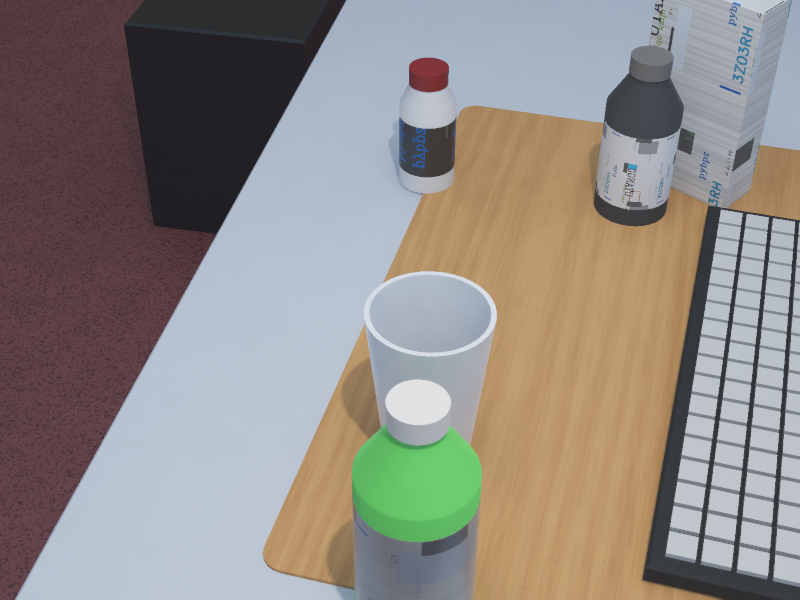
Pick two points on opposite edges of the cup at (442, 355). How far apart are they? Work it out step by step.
Actual size ≈ 6.7 cm
Edges: (368, 341), (486, 364)
Apparent size = √((486 - 368)² + (364 - 341)²) = 120 px
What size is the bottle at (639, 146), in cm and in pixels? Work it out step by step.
Actual size ≈ 13.6 cm
Edges: (629, 225), (652, 46)
Apparent size = √((652 - 629)² + (225 - 46)²) = 180 px
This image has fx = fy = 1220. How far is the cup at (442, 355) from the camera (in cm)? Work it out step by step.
Distance from the camera = focal length × actual size / apparent size = 1220 × 6.7 / 120 = 68.1 cm
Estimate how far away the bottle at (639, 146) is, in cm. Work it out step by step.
Distance from the camera = focal length × actual size / apparent size = 1220 × 13.6 / 180 = 92.2 cm
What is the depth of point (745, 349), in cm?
79.1
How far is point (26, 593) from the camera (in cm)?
66.2
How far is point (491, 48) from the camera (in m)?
1.152
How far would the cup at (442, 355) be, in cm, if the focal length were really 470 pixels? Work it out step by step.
Distance from the camera = focal length × actual size / apparent size = 470 × 6.7 / 120 = 26.2 cm
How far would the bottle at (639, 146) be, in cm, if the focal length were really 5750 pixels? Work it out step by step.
Distance from the camera = focal length × actual size / apparent size = 5750 × 13.6 / 180 = 434.4 cm
